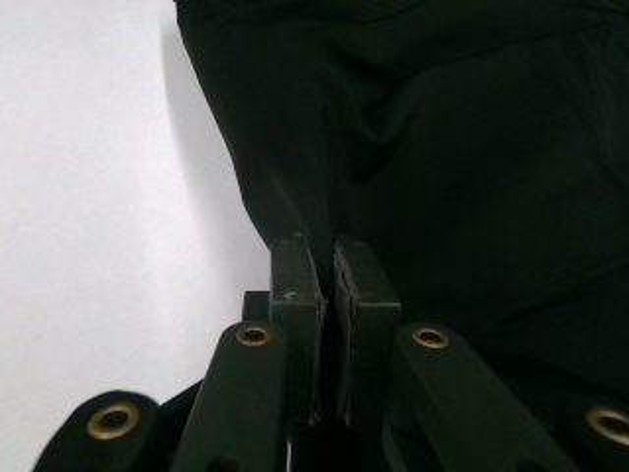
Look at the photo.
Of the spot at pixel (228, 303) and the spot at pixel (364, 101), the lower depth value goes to the spot at pixel (228, 303).
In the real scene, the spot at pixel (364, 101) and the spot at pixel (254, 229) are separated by 58 millimetres, point to point.
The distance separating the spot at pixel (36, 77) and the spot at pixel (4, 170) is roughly 41 millimetres.
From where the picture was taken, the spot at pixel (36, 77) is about 149 millimetres away.
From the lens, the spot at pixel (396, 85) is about 151 millimetres away.
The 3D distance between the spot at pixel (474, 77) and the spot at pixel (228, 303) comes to 113 millimetres.
